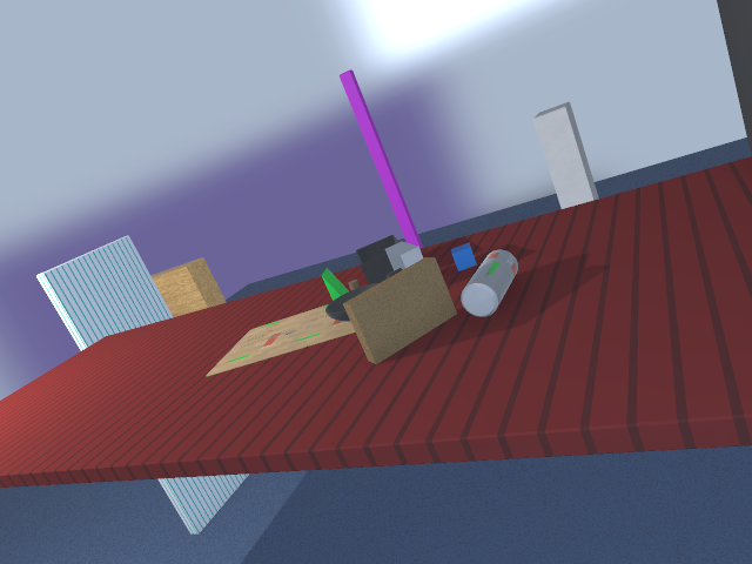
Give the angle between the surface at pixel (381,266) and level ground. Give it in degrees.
90
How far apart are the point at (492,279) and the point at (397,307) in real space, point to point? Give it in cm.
14
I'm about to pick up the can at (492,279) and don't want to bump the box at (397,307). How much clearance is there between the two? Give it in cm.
3
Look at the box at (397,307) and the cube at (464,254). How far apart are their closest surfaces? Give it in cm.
19
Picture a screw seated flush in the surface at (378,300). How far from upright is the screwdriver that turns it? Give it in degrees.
90
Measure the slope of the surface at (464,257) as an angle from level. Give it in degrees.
89
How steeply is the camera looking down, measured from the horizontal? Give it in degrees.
15
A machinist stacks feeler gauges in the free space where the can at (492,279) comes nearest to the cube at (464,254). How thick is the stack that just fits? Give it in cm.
12
